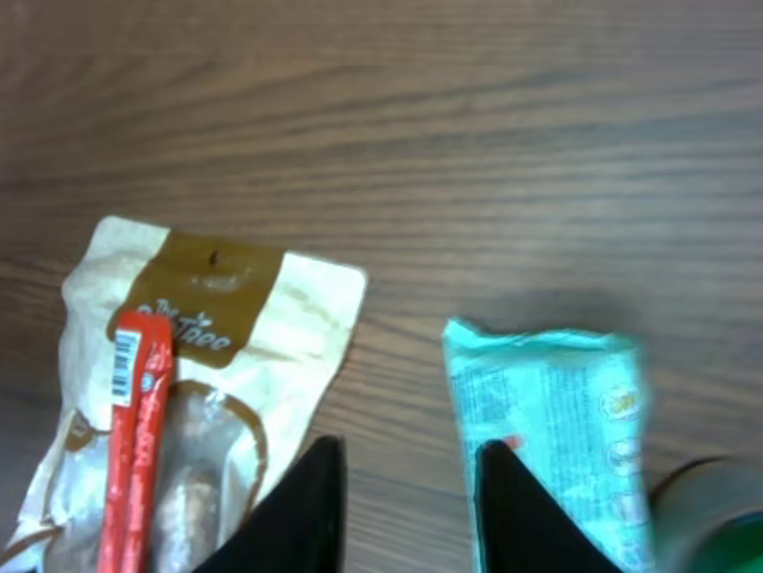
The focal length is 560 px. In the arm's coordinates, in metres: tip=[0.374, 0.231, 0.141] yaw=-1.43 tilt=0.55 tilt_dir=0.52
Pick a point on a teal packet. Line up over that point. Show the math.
Teal packet: at (549, 392)
Spot straight below the gripper: (488, 377)
Offset right in the image ≈ 0.024 m
Offset up in the image ≈ -0.004 m
Image right, in the arm's axes = (cos(yaw), sin(yaw)) = (cos(-1.43), sin(-1.43)) = (0.140, -0.990)
Image up, in the arm's axes = (-sin(yaw), cos(yaw)) = (0.990, 0.140)
Move = offset right × image right + offset up × image up = 0.024 × (0.140, -0.990) + (-0.004) × (0.990, 0.140) = (-0.001, -0.024) m
New position = tip + move = (0.374, 0.231) + (-0.001, -0.024) = (0.373, 0.207) m
Length of the move = √((-0.001)² + (-0.024)²) = 0.024 m
Lined up already (within 0.02 m)? 0.024 ≥ 0.02, so no
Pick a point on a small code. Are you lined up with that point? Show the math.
Small code: at (126, 340)
Spot straight below the gripper: (488, 377)
Offset right in the image ≈ -0.160 m
Offset up in the image ≈ 0.012 m
Image right, in the arm's axes = (cos(yaw), sin(yaw)) = (cos(-1.43), sin(-1.43)) = (0.140, -0.990)
Image up, in the arm's axes = (-sin(yaw), cos(yaw)) = (0.990, 0.140)
Move = offset right × image right + offset up × image up = -0.160 × (0.140, -0.990) + 0.012 × (0.990, 0.140) = (-0.011, 0.160) m
New position = tip + move = (0.374, 0.231) + (-0.011, 0.160) = (0.363, 0.391) m
Length of the move = √((-0.011)² + 0.160²) = 0.160 m
Lined up (within 0.02 m)? 0.160 ≥ 0.02, so no
